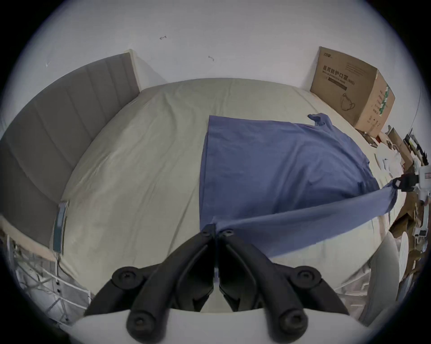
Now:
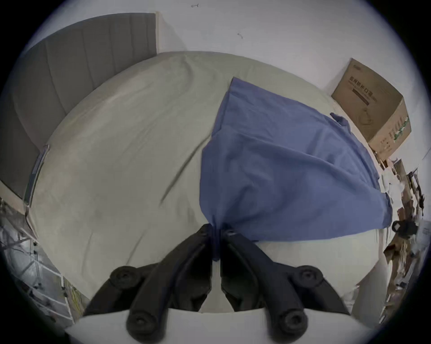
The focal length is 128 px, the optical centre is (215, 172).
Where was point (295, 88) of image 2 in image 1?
[270, 101]
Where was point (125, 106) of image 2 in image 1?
[129, 163]
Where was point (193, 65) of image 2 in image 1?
[175, 106]
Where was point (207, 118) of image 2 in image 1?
[193, 167]
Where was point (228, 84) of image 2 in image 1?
[207, 124]
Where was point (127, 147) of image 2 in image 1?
[141, 201]
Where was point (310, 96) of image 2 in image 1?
[286, 103]
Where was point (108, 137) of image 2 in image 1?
[124, 193]
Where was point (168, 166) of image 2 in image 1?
[173, 211]
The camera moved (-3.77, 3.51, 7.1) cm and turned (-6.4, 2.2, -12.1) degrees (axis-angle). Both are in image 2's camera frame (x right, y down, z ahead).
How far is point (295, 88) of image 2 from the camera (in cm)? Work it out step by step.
Match in image 1: (270, 101)
Lens distortion: too large to triangulate
Depth by eye ~ 39.3 cm
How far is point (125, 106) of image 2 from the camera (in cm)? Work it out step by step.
Match in image 1: (129, 163)
Lens distortion: too large to triangulate
Depth by eye ~ 20.0 cm
